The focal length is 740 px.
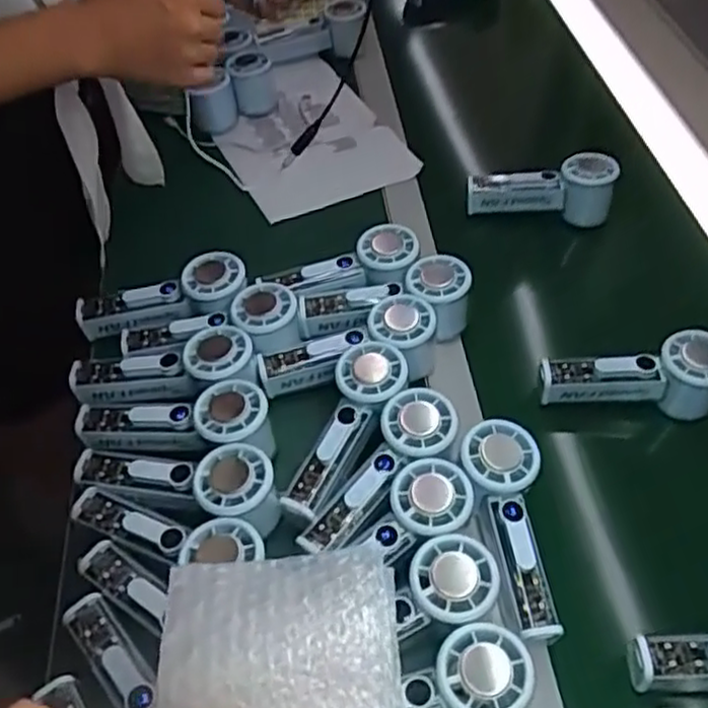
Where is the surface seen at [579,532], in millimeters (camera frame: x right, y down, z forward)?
(228, 180, 747)

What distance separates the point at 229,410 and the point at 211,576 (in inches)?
6.50

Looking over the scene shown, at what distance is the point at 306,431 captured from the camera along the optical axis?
602mm

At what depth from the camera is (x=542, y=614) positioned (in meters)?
0.488

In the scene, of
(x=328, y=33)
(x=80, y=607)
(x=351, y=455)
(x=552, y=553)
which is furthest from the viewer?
(x=328, y=33)

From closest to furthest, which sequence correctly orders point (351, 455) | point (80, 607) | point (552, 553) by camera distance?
1. point (80, 607)
2. point (351, 455)
3. point (552, 553)

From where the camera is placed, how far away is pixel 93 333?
0.676m

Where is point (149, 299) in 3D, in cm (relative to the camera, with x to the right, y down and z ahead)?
(-18.4, -4.9, 66.5)

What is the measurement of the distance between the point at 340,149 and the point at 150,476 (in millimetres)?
474

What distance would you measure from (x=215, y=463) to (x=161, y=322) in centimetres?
17.8

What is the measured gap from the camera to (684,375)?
596 millimetres

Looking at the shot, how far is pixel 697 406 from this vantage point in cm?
62.9

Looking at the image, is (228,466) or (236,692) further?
(228,466)

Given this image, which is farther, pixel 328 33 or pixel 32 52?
pixel 328 33

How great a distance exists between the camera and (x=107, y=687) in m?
0.456

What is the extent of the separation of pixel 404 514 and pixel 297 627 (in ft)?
0.448

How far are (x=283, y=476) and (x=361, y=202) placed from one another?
36.1 centimetres

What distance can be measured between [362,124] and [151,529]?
0.599m

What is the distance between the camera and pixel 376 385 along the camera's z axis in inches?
22.67

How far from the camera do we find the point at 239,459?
0.533 m

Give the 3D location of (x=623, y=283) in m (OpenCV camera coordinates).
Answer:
(0.299, -0.078, 0.819)

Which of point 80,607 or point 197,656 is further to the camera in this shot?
point 80,607

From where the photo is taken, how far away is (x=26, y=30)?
19.93 inches
